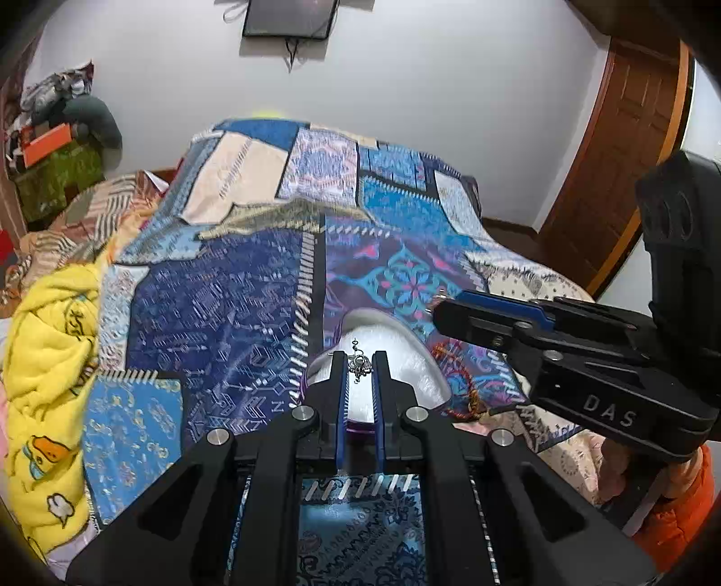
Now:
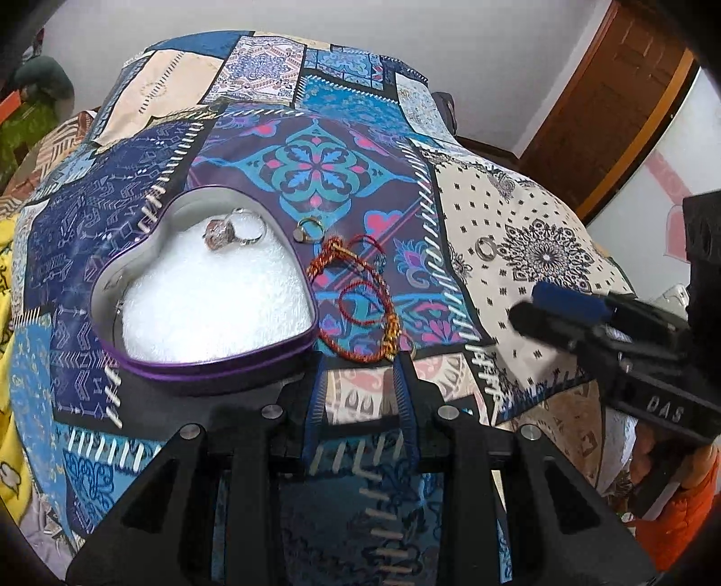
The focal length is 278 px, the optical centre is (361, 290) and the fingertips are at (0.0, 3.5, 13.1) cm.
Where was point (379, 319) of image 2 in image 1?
[465, 393]
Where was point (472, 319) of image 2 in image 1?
[518, 389]
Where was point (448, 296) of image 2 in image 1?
[503, 375]
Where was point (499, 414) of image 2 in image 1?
[539, 445]
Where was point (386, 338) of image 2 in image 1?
[472, 404]
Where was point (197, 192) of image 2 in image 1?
[354, 312]
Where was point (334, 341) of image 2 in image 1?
[445, 407]
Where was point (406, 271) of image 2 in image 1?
[476, 361]
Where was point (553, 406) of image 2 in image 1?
[574, 441]
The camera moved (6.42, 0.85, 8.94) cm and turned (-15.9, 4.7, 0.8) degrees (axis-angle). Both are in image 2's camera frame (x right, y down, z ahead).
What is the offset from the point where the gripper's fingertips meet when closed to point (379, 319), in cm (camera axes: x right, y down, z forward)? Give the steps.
In image 1: (465, 393)
Lens distortion: too large to triangulate
Estimated depth ≈ 15.5 cm
Right of the camera = (x - centre x) * depth / focal length = (379 - 361) * 15.5 / 278 = 1.0 cm
Down from the camera = (y - centre y) * depth / focal length = (319 - 290) * 15.5 / 278 = 1.6 cm
From the fingertips = (right, down, depth) - fingertips = (1.0, 1.6, 15.5) - (0.0, 3.5, 13.1) = (1.0, -1.9, 2.4) cm
If I closed now, would that point be between the fingertips? no
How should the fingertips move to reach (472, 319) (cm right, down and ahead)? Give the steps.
In image 1: (518, 389)
Lens distortion: too large to triangulate
Estimated depth ≈ 17.6 cm
Right of the camera ≈ 7.5 cm
Down from the camera ≈ 1.9 cm
From the fingertips = (right, down, depth) - fingertips = (7.5, 1.9, 17.6) - (0.0, 3.5, 13.1) = (7.5, -1.6, 4.5) cm
If I closed now, would that point be between the fingertips? no
